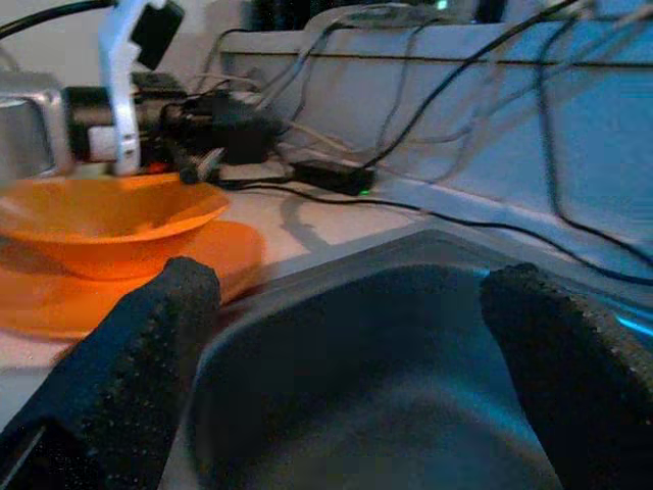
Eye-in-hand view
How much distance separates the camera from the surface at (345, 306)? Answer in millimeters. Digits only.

401

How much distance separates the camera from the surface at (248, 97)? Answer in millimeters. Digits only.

762

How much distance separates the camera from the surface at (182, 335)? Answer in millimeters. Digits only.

80

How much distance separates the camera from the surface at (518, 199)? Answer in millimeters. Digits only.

487

